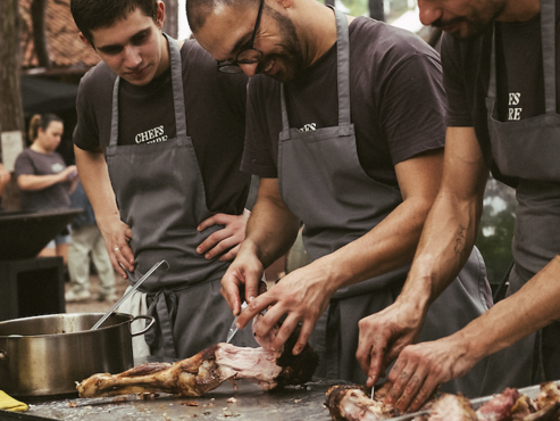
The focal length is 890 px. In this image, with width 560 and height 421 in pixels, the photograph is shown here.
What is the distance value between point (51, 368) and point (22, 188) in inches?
262

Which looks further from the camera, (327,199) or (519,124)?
(327,199)

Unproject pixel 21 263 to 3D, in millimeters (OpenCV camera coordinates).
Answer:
(-1562, 318, 5421)

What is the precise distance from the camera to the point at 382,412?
174 cm

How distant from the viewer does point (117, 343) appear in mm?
2296

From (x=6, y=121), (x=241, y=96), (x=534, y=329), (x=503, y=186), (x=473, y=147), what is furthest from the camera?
(x=6, y=121)

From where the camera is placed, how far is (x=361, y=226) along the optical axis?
2.47 m

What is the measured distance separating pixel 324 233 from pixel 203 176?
0.63 metres

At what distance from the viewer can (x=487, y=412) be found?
60.0 inches

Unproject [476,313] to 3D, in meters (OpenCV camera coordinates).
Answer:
(0.57, 0.30, 2.56)

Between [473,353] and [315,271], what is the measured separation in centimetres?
50

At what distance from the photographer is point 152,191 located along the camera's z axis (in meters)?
3.05

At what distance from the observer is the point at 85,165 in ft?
11.5

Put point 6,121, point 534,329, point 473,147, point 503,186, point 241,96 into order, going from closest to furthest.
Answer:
point 534,329 < point 473,147 < point 241,96 < point 503,186 < point 6,121

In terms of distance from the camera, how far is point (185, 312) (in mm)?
2994

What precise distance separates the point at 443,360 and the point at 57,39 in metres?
17.8

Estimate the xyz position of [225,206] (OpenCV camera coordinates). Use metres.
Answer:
(-0.18, -0.01, 3.03)

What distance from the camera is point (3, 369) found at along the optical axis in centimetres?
225

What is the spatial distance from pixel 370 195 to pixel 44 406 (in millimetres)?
1008

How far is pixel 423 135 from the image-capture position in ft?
7.59

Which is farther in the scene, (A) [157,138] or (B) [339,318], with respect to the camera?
(A) [157,138]

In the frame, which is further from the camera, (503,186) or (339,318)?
(503,186)

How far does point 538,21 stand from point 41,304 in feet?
14.9
